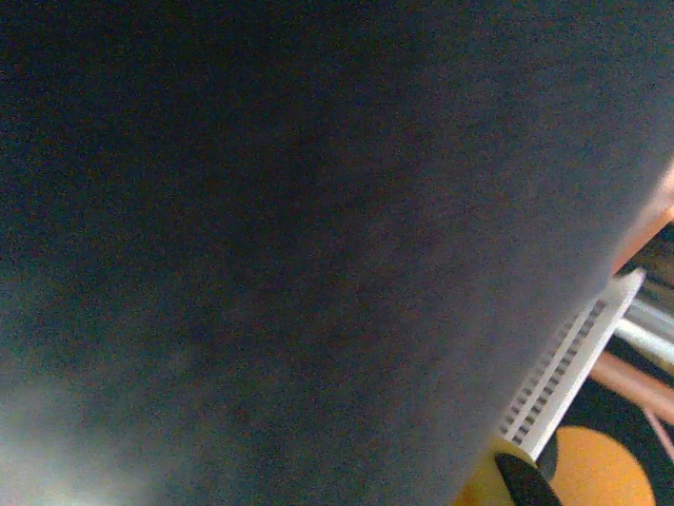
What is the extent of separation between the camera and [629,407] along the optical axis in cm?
58.6

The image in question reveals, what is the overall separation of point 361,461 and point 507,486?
0.79 inches

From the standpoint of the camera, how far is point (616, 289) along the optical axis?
0.38 metres

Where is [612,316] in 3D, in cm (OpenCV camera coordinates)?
(24.8, 5.5, 36.9)

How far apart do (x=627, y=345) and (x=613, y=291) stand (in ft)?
1.01

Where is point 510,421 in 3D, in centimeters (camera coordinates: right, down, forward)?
(16.0, 15.1, 37.8)

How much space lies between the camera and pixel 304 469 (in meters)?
0.06

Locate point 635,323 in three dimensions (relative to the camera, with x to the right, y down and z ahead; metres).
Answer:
(0.437, 0.098, 0.599)

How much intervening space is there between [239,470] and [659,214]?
510mm

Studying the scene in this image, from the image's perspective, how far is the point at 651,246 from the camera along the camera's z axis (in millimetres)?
476

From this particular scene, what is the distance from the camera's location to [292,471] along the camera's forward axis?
59 millimetres

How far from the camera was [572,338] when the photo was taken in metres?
0.38

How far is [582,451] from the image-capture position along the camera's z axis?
58.0cm

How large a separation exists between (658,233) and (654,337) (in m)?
0.22

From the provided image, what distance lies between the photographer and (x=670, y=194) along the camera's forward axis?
1.305 ft

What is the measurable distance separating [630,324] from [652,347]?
42 mm

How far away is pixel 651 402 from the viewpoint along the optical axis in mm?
581
